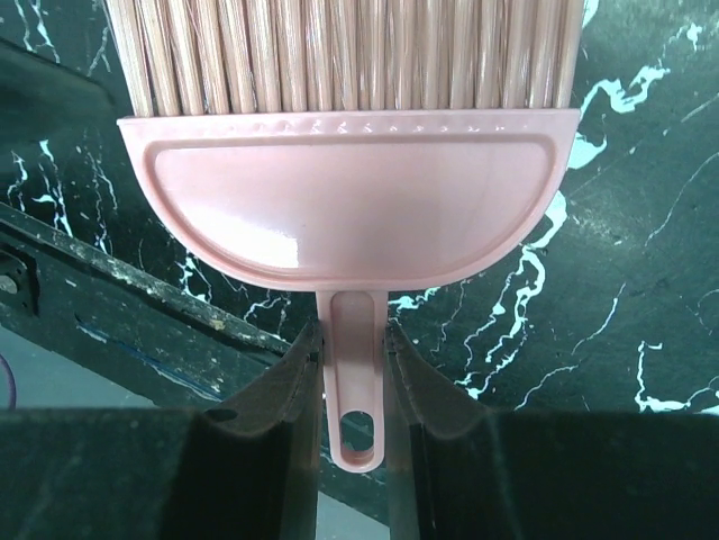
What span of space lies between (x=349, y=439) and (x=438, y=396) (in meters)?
0.301

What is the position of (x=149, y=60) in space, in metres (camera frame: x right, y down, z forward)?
(-0.051, -0.052, 0.106)

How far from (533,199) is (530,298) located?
149 mm

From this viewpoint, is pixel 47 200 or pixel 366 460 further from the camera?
pixel 47 200

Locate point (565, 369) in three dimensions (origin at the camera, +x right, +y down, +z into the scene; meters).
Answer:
(0.126, 0.058, 0.268)

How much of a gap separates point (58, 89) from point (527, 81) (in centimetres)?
17.5

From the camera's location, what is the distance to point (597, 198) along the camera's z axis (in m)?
0.218

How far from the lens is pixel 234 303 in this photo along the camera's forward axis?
0.332 meters

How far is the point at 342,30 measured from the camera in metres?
0.098

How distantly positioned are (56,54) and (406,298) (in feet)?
0.898

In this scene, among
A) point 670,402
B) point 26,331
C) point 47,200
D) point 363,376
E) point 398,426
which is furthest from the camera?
point 26,331

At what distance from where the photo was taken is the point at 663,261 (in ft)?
0.726

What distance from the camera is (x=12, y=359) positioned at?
0.482 metres

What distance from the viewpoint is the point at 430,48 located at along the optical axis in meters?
0.100

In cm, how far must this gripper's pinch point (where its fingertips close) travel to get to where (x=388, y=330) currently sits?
1.7

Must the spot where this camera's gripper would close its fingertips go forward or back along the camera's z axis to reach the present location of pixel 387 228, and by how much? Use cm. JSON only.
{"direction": "back", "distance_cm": 2.6}

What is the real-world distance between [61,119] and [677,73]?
26.0cm

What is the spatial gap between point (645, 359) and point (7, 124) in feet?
1.090

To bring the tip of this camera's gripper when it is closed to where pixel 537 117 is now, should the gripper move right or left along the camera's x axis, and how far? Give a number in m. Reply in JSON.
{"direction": "right", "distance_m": 0.045}

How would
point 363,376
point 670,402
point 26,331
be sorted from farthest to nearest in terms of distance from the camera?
point 26,331 > point 670,402 > point 363,376

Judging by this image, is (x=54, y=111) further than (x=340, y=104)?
Yes

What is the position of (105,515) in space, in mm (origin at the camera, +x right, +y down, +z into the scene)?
(-17, 16, 29)

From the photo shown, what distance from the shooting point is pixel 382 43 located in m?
0.099

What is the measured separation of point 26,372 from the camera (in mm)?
487

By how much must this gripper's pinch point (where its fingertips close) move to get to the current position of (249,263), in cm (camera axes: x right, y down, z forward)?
(-3.1, -2.3, -1.8)

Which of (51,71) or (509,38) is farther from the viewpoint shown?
(51,71)

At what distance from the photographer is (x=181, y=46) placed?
103 millimetres
